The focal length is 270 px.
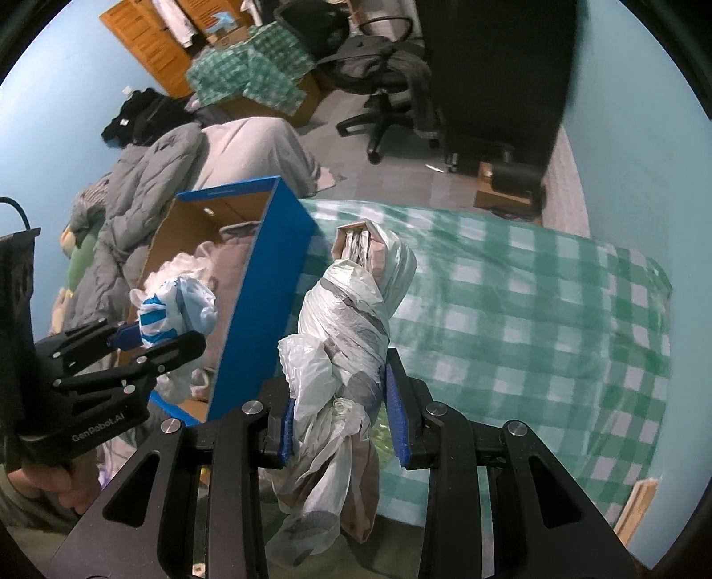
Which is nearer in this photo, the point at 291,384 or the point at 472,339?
the point at 291,384

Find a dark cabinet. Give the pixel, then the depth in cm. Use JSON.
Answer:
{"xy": [499, 76], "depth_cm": 56.9}

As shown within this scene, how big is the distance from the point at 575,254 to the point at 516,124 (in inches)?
31.26

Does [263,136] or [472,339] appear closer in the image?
[472,339]

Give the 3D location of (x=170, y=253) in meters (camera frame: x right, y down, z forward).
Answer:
(-0.290, -0.059, 0.386)

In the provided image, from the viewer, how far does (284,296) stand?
1.126ft

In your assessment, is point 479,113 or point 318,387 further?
point 479,113

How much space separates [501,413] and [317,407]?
0.852 ft

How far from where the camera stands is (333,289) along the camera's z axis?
10.6 cm

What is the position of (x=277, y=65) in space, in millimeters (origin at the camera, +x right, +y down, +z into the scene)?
(-403, -1333, 1198)

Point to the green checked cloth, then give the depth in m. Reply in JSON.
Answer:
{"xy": [512, 312], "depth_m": 0.271}

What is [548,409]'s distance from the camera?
0.719 feet

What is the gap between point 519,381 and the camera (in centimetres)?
24.4

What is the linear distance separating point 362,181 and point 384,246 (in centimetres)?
129.3

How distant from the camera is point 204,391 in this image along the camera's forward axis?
0.282m

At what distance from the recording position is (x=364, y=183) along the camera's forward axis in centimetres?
128.6

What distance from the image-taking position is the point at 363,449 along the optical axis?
0.081m

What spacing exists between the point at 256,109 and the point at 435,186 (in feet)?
4.113

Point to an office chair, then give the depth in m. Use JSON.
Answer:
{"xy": [392, 89], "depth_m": 0.896}

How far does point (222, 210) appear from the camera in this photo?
0.406 meters
